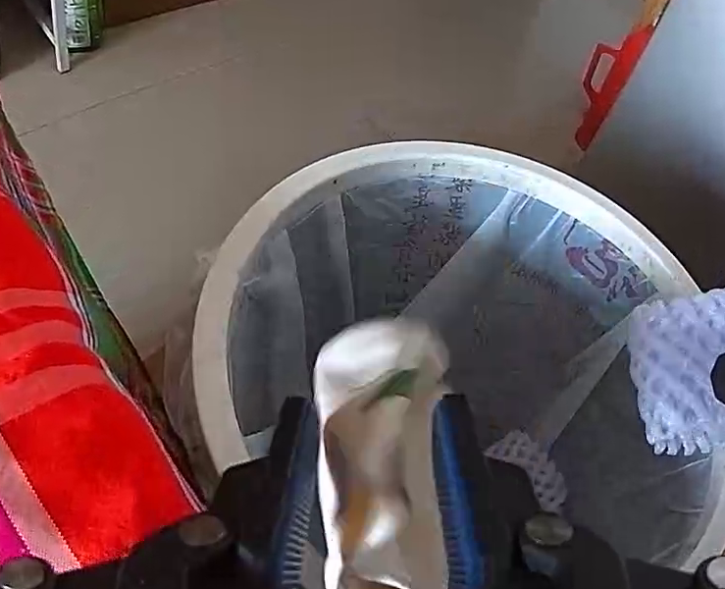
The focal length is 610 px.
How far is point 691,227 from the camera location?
0.61 meters

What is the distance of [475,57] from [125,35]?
78.3cm

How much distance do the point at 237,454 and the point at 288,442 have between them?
89mm

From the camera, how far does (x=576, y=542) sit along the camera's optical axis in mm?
74

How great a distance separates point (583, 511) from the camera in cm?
30.7

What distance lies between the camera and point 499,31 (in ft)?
4.70

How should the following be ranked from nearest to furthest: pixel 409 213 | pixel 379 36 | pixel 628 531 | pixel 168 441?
1. pixel 168 441
2. pixel 628 531
3. pixel 409 213
4. pixel 379 36

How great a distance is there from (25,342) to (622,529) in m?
0.27

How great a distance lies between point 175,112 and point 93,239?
306mm

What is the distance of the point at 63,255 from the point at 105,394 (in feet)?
0.46

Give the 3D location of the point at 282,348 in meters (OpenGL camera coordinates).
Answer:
(-0.042, -0.028, -0.312)

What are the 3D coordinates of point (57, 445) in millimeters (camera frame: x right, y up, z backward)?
(-72, -37, -128)

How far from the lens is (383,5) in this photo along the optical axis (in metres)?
1.36

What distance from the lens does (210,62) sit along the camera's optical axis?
107.6 cm

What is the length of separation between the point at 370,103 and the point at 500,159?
0.86 m

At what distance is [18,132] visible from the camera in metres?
0.86

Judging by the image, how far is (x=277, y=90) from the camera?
1068 millimetres

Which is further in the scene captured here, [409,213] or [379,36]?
[379,36]

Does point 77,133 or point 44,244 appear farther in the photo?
point 77,133

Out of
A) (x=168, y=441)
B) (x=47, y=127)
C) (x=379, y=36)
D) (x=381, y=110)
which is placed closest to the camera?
(x=168, y=441)

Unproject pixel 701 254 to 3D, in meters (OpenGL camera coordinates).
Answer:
(0.392, 0.041, -0.620)

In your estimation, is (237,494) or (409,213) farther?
(409,213)

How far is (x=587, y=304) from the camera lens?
320mm
